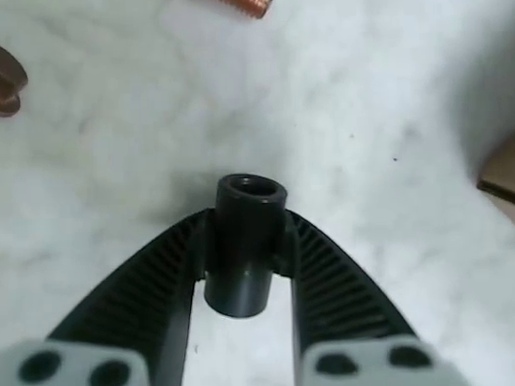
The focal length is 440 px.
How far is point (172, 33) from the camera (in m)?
0.112
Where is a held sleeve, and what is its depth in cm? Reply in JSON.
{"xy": [245, 249], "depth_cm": 11.1}
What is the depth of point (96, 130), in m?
0.114
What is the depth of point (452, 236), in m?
0.128
